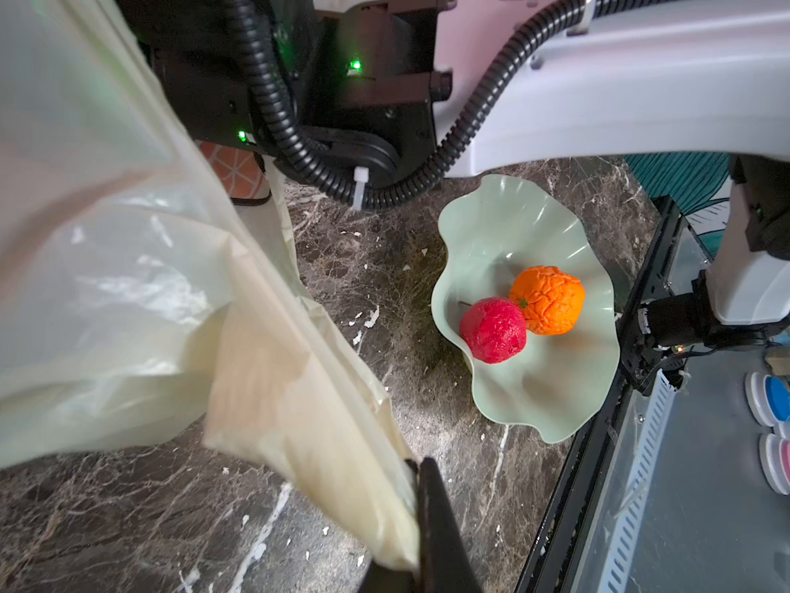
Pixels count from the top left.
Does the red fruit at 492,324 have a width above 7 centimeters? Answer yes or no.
no
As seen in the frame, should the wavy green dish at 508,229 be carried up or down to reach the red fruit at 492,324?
down
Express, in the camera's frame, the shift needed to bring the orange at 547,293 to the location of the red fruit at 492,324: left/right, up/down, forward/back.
left by 6 centimeters / down by 2 centimeters / back by 3 centimeters
